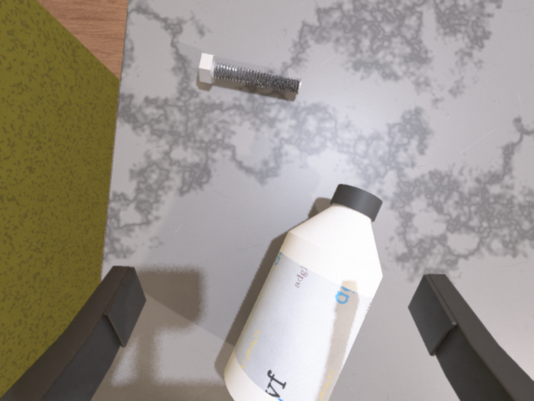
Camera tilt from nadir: 3 deg
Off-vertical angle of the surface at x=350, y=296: 73 deg
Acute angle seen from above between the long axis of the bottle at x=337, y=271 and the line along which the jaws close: 66 deg
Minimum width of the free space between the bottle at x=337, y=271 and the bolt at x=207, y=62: 7.6 cm
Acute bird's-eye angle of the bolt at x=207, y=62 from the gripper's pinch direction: 10 deg
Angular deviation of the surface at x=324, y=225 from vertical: 36 deg
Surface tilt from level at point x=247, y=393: 36 deg
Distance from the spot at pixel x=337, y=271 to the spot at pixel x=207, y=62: 16.4 cm
